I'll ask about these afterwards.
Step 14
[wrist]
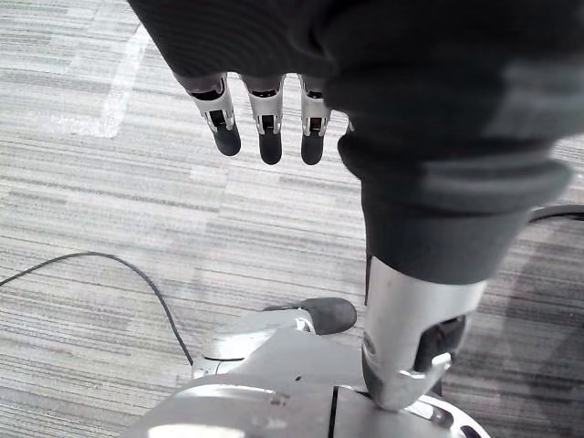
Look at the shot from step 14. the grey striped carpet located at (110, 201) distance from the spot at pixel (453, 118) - 64.8 centimeters
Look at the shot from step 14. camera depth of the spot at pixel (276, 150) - 21.1 centimeters
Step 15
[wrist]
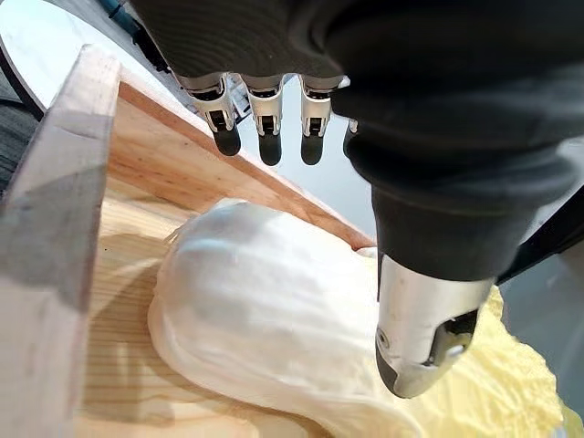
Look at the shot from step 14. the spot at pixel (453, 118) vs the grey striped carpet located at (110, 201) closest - the spot at pixel (453, 118)
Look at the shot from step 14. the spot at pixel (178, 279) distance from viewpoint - 51.4 centimeters
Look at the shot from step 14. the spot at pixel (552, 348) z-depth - 49.2 centimeters
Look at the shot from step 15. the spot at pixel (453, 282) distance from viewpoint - 6.5 centimeters
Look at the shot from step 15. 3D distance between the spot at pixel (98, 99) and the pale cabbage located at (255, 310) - 10.8 centimeters
